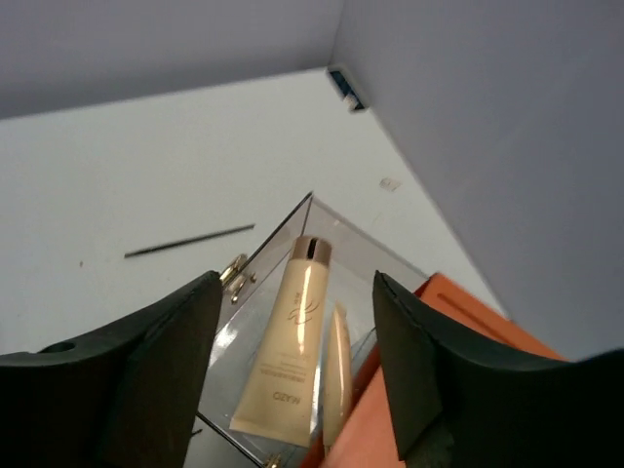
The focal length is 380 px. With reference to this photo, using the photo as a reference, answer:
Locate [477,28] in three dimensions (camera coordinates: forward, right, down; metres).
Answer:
(0.437, 0.191, -0.244)

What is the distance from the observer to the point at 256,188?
54.6cm

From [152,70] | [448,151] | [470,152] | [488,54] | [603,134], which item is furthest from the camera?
[152,70]

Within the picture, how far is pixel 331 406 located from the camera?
233 mm

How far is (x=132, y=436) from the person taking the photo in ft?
0.254

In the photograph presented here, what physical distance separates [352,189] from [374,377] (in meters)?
0.390

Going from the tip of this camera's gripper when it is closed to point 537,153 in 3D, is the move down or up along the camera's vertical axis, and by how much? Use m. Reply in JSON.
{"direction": "up", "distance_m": 0.112}

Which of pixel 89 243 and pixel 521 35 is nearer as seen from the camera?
pixel 521 35

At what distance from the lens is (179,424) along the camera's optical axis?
4.13 inches

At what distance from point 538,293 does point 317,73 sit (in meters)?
0.505

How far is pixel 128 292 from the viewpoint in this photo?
1.455 ft

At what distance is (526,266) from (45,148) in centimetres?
65.1

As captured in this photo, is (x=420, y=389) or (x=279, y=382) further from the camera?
(x=279, y=382)

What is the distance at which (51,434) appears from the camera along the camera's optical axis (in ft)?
0.188

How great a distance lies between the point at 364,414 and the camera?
208mm

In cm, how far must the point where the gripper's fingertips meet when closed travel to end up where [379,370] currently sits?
10.4

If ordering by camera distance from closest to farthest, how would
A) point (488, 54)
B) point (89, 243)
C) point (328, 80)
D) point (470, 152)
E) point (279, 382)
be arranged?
point (279, 382) → point (488, 54) → point (89, 243) → point (470, 152) → point (328, 80)

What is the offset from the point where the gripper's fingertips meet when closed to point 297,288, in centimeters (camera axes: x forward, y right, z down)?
(13.0, -0.4, 1.9)

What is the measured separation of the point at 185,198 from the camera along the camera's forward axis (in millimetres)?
517

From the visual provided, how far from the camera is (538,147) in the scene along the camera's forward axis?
16.32 inches

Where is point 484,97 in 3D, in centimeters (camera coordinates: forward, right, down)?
(45.8, 20.7, -17.1)

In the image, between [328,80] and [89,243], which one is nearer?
[89,243]

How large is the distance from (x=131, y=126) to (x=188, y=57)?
0.150 meters

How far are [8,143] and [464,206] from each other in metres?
0.629

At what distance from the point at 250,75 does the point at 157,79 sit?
0.161 meters

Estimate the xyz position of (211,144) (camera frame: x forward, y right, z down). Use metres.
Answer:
(0.567, -0.151, -0.141)

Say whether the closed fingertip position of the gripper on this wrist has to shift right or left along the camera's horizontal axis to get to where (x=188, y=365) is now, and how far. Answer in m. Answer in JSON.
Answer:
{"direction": "left", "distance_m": 0.030}
